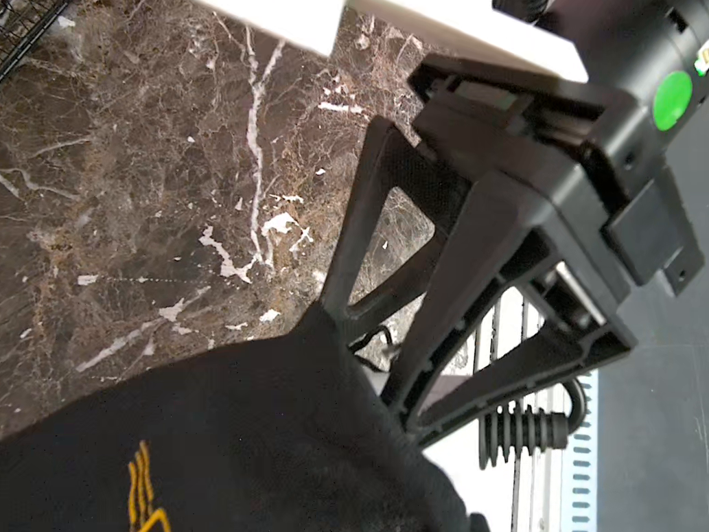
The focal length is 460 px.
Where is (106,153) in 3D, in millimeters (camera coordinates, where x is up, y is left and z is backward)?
(78, 176, -393)

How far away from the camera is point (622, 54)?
111mm

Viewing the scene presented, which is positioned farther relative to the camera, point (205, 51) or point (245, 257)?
point (205, 51)

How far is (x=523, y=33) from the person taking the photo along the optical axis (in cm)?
10.2

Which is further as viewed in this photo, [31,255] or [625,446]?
[625,446]

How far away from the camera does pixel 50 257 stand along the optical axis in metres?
0.371

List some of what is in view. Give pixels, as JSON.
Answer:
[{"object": "ribbed cord sleeve", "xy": [517, 433]}]

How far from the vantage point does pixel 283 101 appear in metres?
0.427

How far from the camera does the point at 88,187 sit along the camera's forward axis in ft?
1.266

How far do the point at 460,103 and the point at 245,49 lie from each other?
0.348m

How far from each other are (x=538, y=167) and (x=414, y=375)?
0.185 ft

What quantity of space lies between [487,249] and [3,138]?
0.399 m

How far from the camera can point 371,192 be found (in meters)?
0.162

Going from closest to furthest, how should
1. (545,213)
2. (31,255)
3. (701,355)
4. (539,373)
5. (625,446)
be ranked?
(545,213), (539,373), (31,255), (625,446), (701,355)

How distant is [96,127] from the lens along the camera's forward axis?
1.302 ft

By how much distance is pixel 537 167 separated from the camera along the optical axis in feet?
0.311

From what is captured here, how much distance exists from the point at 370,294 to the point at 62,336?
0.267m

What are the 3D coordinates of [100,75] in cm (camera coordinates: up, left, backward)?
(13.6, 18.6, -40.7)
